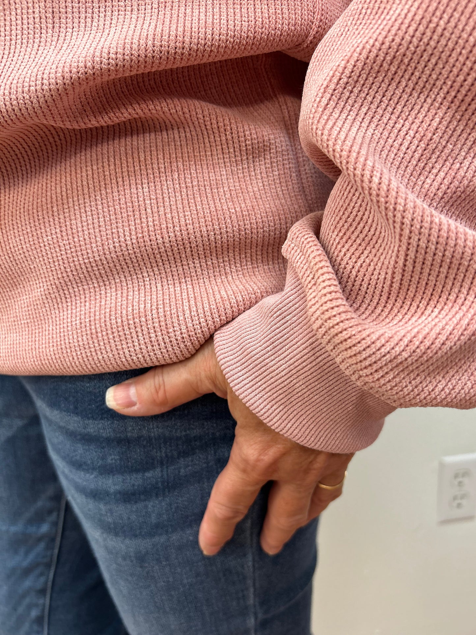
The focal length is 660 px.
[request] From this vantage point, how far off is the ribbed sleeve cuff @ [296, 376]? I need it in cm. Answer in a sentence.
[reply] Looking through the camera, the ribbed sleeve cuff @ [296, 376] is about 34.8 cm away.
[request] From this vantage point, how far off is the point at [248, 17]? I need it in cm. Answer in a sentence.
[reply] Looking through the camera, the point at [248, 17] is about 34.8 cm away.
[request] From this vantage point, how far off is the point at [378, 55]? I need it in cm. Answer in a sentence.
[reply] Looking through the camera, the point at [378, 55] is about 29.8 cm away.
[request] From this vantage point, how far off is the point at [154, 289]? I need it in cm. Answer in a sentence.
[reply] Looking through the camera, the point at [154, 289] is about 37.8 cm away.
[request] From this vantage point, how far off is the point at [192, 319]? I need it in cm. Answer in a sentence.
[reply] Looking through the camera, the point at [192, 319] is about 37.3 cm away.
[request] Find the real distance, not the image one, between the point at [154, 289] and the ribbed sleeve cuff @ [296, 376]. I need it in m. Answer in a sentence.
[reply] In the real scene, the point at [154, 289] and the ribbed sleeve cuff @ [296, 376] are separated by 0.097 m, point to point.
